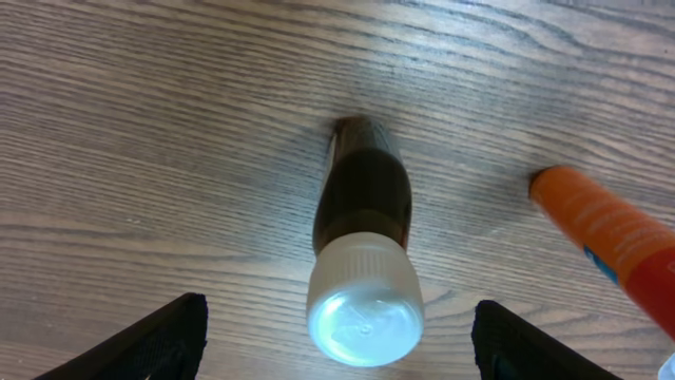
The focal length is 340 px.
**Question:** how far to the small dark bottle at (362, 201) from the fingertips
Round it.
**Answer:** Close to 3 centimeters.

